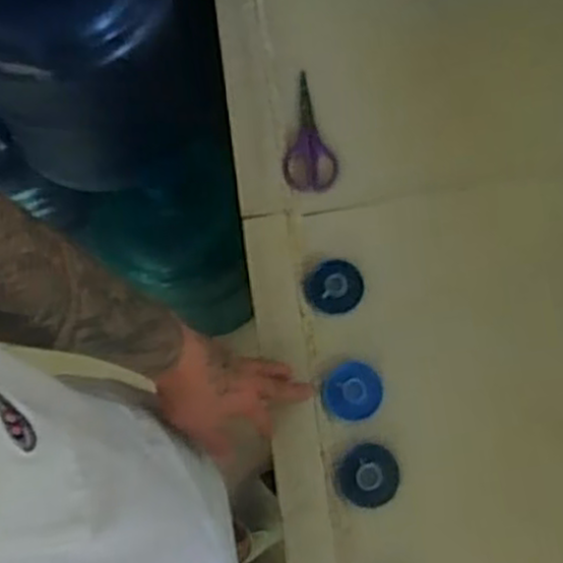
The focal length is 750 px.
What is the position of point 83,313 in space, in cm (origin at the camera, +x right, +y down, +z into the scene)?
(-12.0, 1.8, 48.6)

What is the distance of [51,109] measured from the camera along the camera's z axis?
0.900 metres

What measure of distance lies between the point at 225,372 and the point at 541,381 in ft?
1.169

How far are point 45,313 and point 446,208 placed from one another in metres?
0.472

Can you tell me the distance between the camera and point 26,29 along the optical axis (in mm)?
794

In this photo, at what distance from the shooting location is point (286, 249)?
787 mm

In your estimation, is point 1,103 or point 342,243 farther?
point 1,103

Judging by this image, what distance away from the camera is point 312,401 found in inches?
28.70

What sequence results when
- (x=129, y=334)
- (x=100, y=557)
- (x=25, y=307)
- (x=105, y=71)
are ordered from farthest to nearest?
1. (x=105, y=71)
2. (x=129, y=334)
3. (x=25, y=307)
4. (x=100, y=557)

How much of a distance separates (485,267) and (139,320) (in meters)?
0.414

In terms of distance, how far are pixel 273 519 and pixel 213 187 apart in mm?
573

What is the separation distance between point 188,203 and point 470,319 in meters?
0.468

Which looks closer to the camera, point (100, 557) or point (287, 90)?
point (100, 557)

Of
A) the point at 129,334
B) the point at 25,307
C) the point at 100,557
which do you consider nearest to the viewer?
the point at 100,557

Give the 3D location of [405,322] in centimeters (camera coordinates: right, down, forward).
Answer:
(13.2, 4.3, 79.0)

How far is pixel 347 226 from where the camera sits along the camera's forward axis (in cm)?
79.6

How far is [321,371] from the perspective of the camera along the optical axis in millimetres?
753

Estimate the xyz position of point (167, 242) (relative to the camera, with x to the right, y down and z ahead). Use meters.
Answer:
(-0.164, -0.059, 1.123)

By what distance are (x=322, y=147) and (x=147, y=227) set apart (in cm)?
37.7

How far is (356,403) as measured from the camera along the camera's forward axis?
0.734 metres

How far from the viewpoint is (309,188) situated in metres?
0.807

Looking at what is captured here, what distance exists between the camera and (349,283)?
29.98 inches

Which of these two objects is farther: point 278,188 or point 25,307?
point 278,188
